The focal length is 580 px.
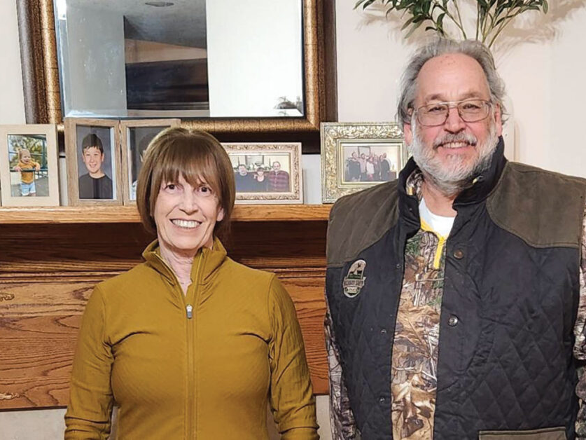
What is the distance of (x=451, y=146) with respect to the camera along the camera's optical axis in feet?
3.70

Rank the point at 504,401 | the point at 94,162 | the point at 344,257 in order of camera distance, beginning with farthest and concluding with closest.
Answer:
the point at 94,162 > the point at 344,257 > the point at 504,401

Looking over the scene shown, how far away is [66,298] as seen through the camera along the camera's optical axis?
1688 millimetres

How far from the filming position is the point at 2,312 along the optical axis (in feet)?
5.48

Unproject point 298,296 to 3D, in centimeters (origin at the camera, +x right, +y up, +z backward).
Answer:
(2, -23, -176)

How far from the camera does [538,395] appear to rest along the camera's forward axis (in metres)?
1.05

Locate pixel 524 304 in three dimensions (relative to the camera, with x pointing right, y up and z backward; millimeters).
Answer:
(418, -152, -1044)

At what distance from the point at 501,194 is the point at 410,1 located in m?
0.68

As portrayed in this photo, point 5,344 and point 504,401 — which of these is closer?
point 504,401

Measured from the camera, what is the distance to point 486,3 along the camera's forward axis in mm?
1566

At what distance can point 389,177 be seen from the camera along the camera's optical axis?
160cm

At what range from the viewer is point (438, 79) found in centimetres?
115

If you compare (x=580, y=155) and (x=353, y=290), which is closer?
(x=353, y=290)

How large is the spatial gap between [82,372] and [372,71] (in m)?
1.14

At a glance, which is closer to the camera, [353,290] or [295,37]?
[353,290]

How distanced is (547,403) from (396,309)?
12.5 inches

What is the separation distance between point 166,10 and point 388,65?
66 centimetres

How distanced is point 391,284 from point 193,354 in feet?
1.51

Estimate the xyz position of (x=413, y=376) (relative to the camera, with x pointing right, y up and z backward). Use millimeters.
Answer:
(228, -296, -1100)

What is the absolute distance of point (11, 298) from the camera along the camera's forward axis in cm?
167

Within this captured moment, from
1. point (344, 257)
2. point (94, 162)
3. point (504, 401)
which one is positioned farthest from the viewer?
point (94, 162)

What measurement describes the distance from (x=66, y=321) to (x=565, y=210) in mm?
1351

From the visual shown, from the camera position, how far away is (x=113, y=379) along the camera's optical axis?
4.27 feet
